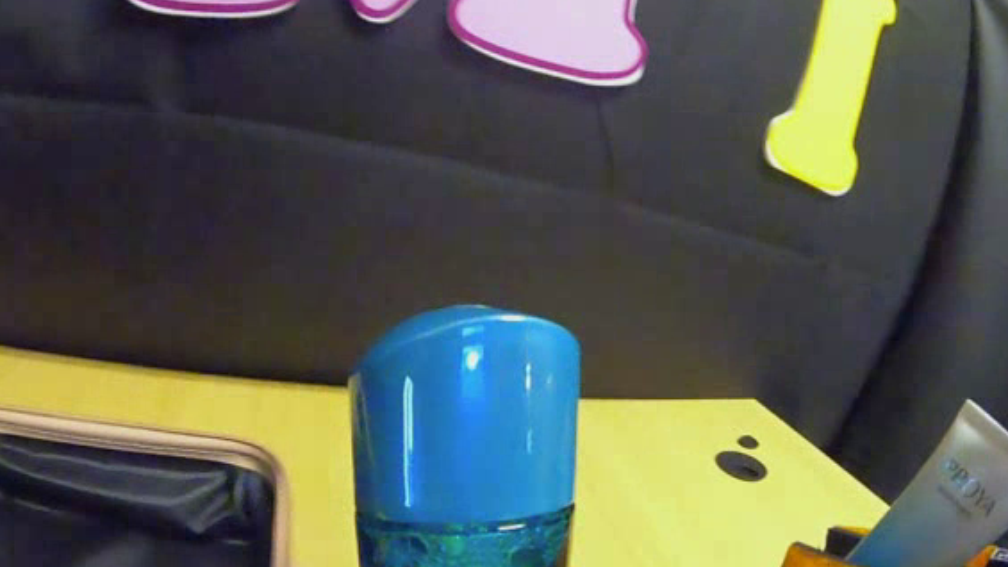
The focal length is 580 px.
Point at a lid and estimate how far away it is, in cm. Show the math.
Location: (466, 380)
Endpoints: (352, 414), (575, 414)
Size in the image = 575 - 352 = 223 px
Real size ≈ 3.8 cm
Distance = focal length × real size / size in the image = 580 × 3.8 / 223 = 9.9 cm
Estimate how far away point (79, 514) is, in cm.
26.7
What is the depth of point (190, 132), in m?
0.33
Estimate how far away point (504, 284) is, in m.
0.46
